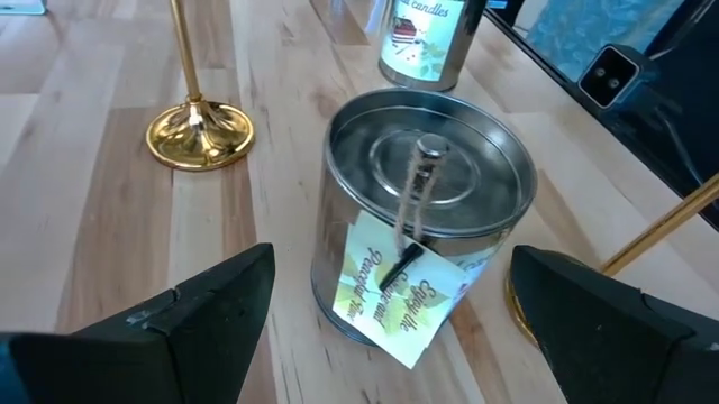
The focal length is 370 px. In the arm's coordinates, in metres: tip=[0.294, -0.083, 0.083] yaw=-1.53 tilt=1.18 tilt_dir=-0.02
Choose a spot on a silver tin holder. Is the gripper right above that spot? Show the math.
Silver tin holder: at (427, 213)
Spot straight below the gripper: (395, 269)
Error right in the picture: about 0.008 m
Error up in the picture: about 0.011 m
Picture right, in the arm's axes = (cos(yaw), sin(yaw)) = (cos(-1.53), sin(-1.53)) = (0.041, -0.999)
Picture up, in the arm's axes = (-sin(yaw), cos(yaw)) = (0.999, 0.041)
Move = error right * picture right + error up * picture up = 0.008 * (0.041, -0.999) + 0.011 * (0.999, 0.041) = (0.011, -0.008) m
Goal = tip + move = (0.294, -0.083) + (0.011, -0.008) = (0.305, -0.091) m
Distance to move = sqrt(0.011^2 + (-0.008)^2) = 0.014 m
Lined up (within 0.02 m)? 0.014 < 0.02, so yes
